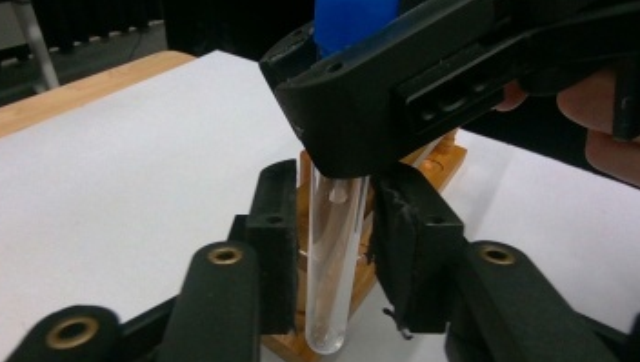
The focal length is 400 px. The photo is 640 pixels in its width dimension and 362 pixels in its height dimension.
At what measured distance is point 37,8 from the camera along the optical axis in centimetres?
179.0

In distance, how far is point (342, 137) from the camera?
67mm

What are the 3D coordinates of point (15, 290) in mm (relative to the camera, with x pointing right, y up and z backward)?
(-178, -64, -220)

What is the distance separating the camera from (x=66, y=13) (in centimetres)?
190.8

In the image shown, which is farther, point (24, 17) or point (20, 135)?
point (24, 17)

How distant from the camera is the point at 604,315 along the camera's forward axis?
0.247 metres

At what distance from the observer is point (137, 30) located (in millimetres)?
2306

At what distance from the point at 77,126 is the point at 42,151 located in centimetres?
4.4

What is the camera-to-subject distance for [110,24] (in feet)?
6.974

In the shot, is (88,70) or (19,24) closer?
(19,24)

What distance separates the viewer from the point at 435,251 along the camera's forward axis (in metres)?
0.073

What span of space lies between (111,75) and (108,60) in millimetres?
1745

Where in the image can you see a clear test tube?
(335,262)

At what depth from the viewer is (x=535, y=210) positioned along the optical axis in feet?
1.052

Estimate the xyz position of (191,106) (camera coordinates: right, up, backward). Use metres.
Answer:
(-0.134, 0.078, -0.405)

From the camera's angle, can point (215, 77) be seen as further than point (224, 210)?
Yes

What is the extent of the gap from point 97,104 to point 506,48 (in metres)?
0.415

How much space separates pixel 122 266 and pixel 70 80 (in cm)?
188.7
